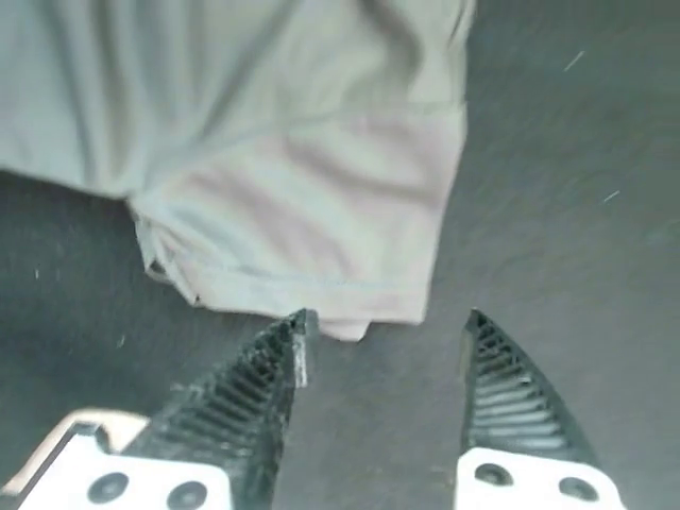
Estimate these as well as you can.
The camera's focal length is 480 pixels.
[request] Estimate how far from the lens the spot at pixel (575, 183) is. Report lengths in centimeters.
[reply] roughly 21.6 cm
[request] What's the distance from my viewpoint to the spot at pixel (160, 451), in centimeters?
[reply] roughly 8.3 cm
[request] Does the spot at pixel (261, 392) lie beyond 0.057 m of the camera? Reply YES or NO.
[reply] YES
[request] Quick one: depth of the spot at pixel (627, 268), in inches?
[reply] roughly 9.1 in
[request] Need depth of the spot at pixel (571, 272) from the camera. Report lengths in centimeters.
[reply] roughly 23.0 cm
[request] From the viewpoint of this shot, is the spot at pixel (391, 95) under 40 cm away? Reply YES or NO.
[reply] YES
